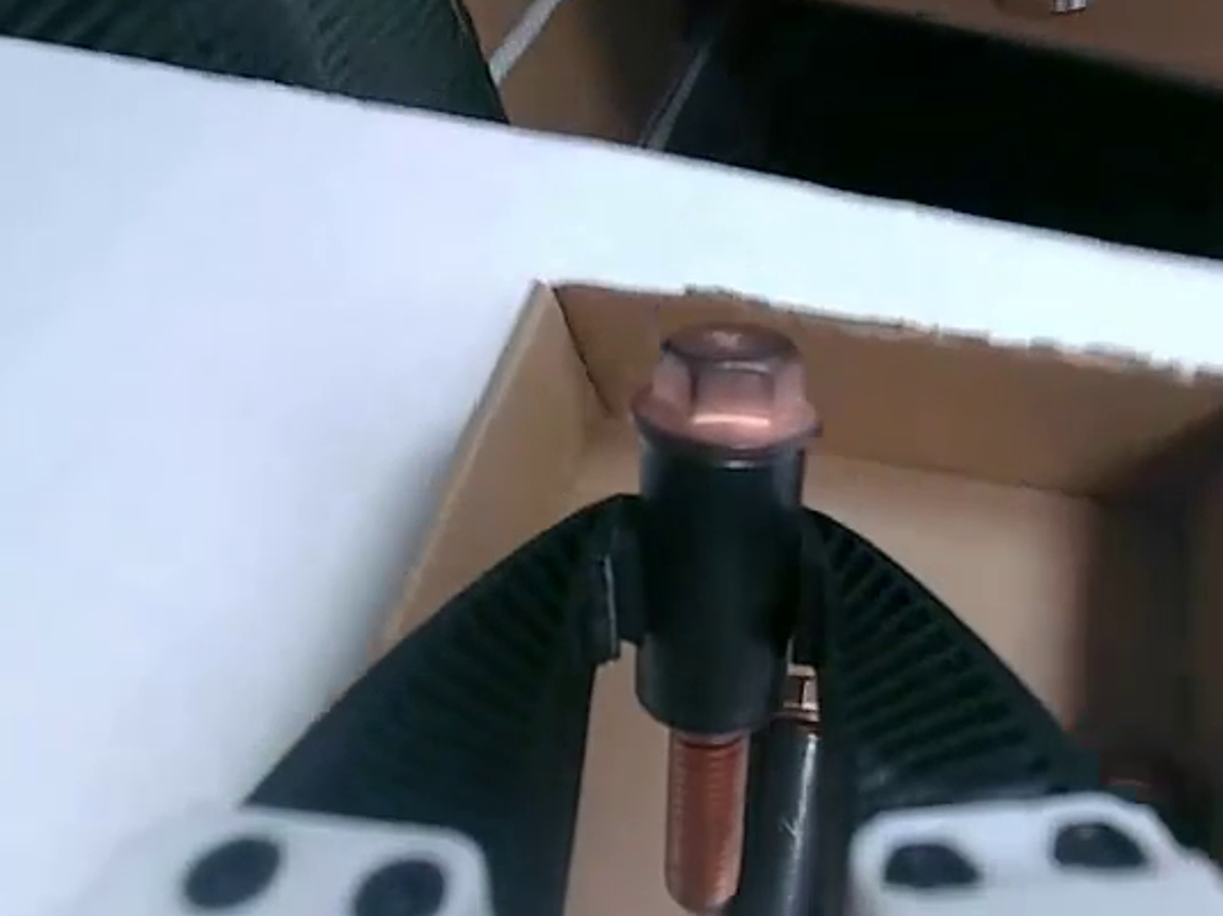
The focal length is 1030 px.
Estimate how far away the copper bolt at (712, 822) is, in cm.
13.6
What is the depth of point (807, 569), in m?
0.120
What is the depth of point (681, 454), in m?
0.112
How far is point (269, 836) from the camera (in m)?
0.072
